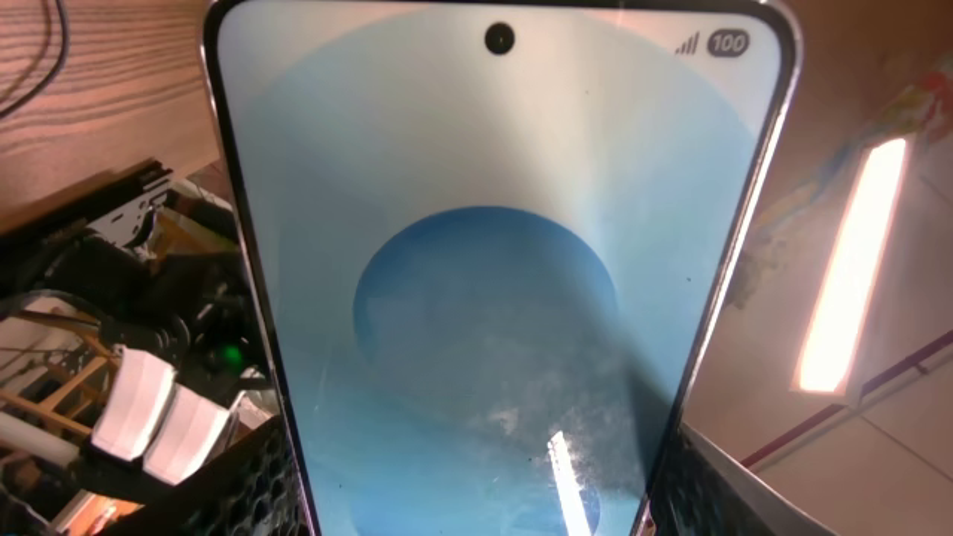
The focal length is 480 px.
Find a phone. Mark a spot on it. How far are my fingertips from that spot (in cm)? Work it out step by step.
Where the fingertips would meet: at (473, 440), depth ≈ 9.5 cm
Phone: at (498, 155), depth ≈ 6.5 cm
Ahead = object depth − fingertip depth = 6.5 − 9.5 = -3.0 cm
Right of the fingertips ≈ 0.4 cm
Down from the fingertips ≈ -4.9 cm
Total distance = √(ahead² + right² + down²) = √((-3.0)² + 0.4² + (-4.9)²) = 5.8 cm
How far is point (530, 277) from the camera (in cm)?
7.3
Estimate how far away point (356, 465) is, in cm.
8.8
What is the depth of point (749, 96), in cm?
6.1
